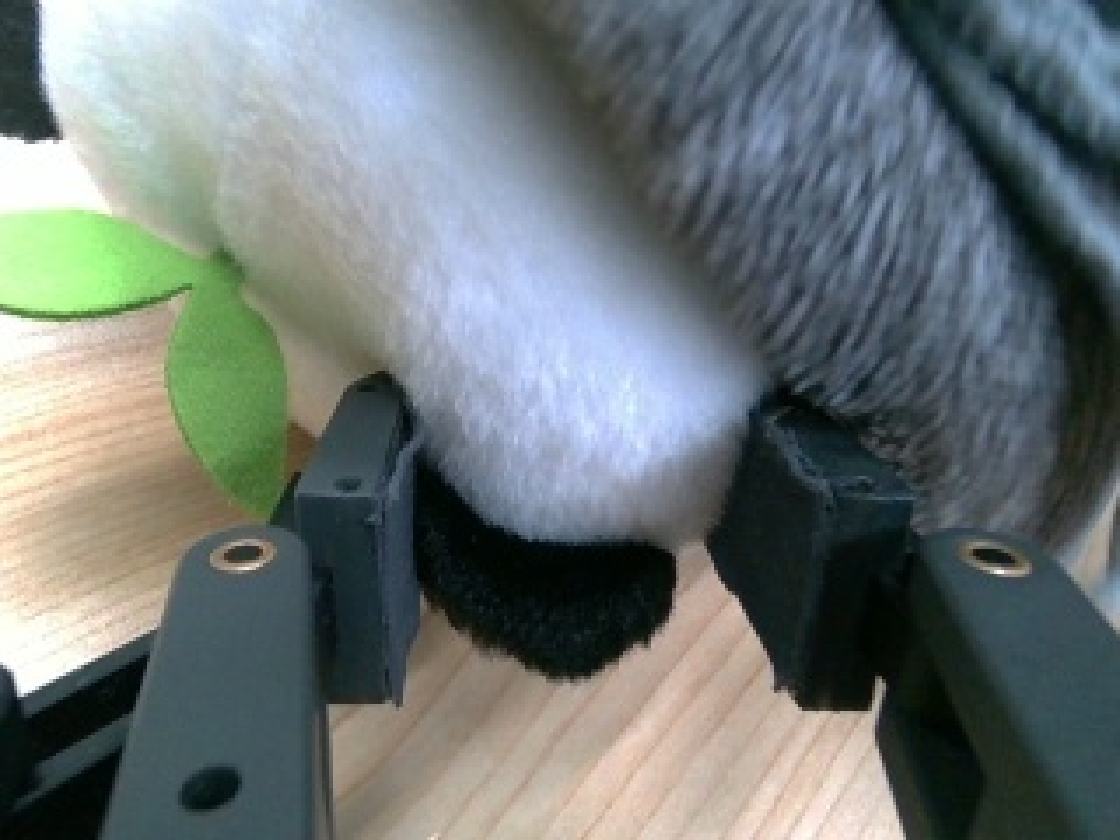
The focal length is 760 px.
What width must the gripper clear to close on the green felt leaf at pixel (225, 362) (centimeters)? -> about 1.5 cm
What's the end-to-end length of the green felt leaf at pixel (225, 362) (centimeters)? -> about 2.9 cm
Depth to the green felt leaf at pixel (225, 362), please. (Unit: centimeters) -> about 10.5 cm
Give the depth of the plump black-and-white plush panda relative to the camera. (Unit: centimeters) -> about 8.9 cm
